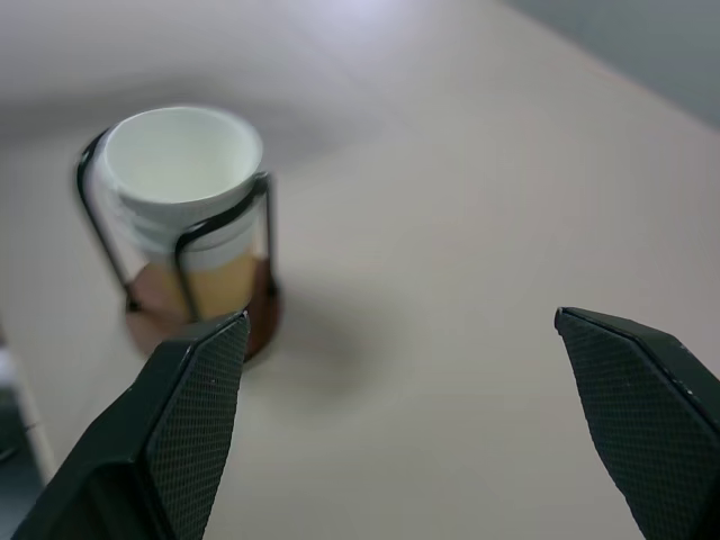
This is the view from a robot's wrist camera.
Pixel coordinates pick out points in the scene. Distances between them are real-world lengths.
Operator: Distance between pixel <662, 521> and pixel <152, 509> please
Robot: ~7.7 cm
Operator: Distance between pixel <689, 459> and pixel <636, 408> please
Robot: ~1.3 cm
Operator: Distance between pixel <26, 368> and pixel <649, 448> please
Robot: ~32.1 cm
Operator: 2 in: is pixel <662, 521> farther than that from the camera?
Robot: yes
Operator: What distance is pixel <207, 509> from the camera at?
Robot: 7.5 cm from the camera.
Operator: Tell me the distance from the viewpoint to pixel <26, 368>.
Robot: 27.0 cm from the camera.
